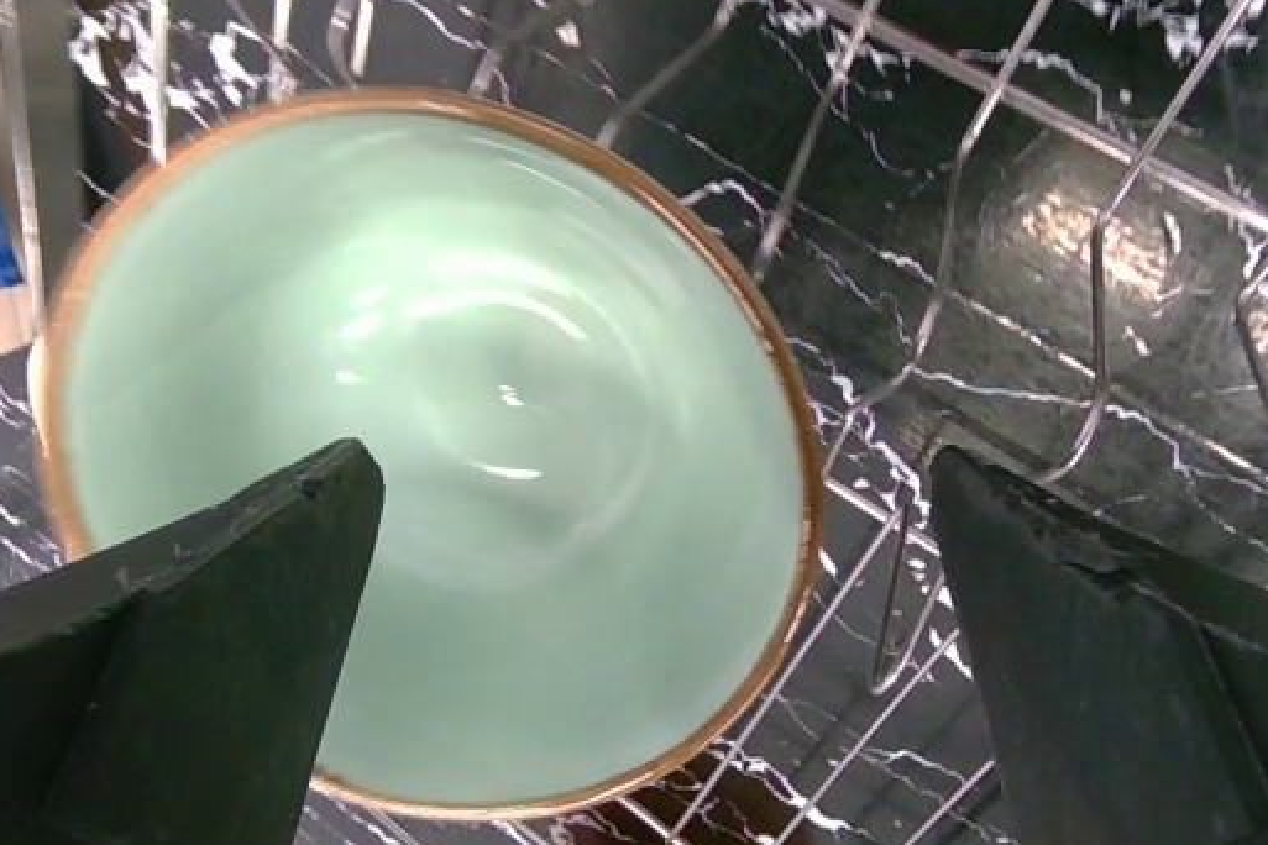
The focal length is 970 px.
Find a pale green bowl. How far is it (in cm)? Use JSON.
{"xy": [418, 450], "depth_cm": 17.8}
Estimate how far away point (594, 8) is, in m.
0.258
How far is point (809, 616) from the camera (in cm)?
31.5
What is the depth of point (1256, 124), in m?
0.196
